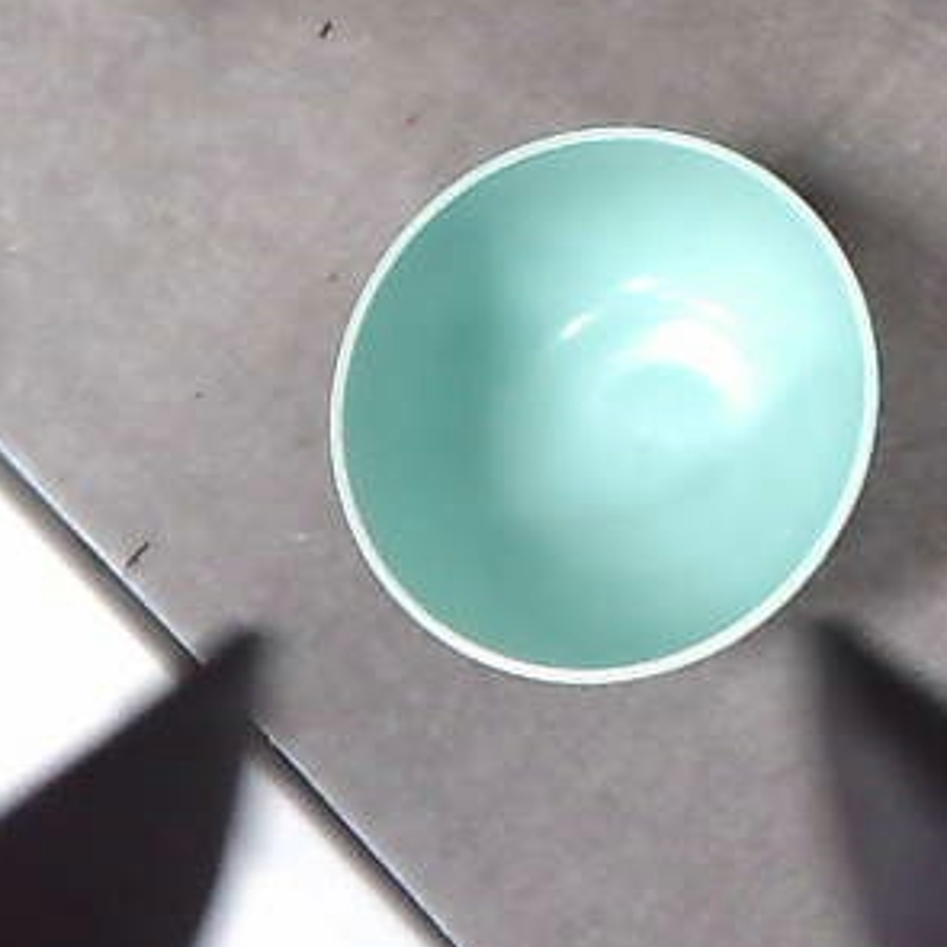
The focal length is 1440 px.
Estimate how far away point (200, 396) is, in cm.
39.8
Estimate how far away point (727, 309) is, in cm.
34.6
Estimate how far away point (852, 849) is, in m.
0.104
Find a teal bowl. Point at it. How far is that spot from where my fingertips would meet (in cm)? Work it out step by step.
Where the fingertips would meet: pixel (541, 667), depth ≈ 12.3 cm
Teal bowl: pixel (601, 402), depth ≈ 35.6 cm
Forward = object depth - fingertip depth = 35.6 - 12.3 = 23.3 cm
Right of the fingertips ≈ 1.7 cm
Down from the fingertips ≈ -0.9 cm
Straight-line distance = sqrt(forward^2 + right^2 + down^2) = sqrt(23.3^2 + 1.7^2 + (-0.9)^2) = 23.4 cm
